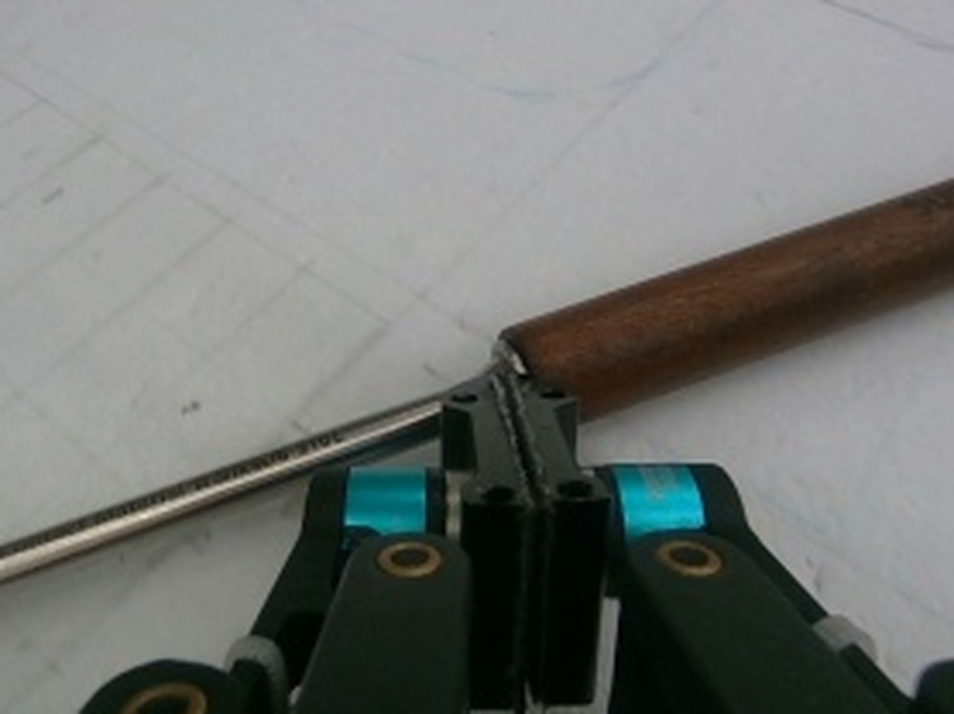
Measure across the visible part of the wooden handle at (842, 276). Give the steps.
Real size ≈ 1.6 cm
Edges: (826, 225), (857, 320)
Apparent size = √((857 - 826)² + (320 - 225)²) = 100 px
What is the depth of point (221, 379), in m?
0.123
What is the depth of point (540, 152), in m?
0.147
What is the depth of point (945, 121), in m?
0.149
